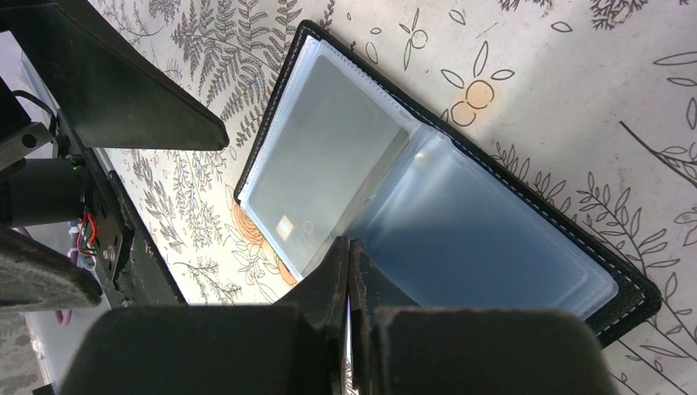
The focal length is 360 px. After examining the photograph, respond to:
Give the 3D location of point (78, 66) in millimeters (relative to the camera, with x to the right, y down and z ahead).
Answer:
(-109, -54, 140)

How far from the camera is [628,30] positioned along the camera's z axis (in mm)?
92

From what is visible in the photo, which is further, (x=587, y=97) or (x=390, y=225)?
(x=390, y=225)

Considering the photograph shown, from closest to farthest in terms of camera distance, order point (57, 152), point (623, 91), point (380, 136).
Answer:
point (623, 91)
point (380, 136)
point (57, 152)

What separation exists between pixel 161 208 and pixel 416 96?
0.737 feet

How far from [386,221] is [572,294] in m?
0.064

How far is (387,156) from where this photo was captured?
0.426 ft

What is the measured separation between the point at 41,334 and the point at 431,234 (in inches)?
30.61

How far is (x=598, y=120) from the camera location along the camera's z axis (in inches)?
3.86

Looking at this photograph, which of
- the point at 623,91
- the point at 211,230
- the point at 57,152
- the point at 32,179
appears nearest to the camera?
the point at 623,91

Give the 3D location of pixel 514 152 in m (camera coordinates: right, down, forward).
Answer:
(0.052, -0.016, 0.112)

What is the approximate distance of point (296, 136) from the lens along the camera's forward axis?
0.157 meters

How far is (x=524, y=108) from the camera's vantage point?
10.9 cm

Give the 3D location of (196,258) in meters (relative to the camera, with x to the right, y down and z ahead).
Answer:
(-0.108, 0.040, 0.246)

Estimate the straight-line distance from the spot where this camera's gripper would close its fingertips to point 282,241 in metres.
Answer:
0.040

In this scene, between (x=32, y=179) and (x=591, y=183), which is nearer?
(x=591, y=183)

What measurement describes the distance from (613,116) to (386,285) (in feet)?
0.253

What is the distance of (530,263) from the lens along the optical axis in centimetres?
10.6

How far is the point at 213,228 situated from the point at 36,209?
20.8 cm

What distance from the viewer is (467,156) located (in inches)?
4.62

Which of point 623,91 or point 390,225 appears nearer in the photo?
point 623,91

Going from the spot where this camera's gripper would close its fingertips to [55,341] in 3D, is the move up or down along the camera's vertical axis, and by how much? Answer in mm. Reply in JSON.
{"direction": "down", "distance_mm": 200}

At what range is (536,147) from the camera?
4.27 inches

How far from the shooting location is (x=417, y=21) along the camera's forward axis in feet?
0.421

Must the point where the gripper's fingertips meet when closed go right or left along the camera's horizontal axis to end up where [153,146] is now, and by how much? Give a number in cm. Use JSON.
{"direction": "left", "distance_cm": 8.8}

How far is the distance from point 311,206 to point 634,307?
11.5 centimetres

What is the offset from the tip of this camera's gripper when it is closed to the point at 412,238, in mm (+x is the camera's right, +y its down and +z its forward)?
(23, -5, -20)
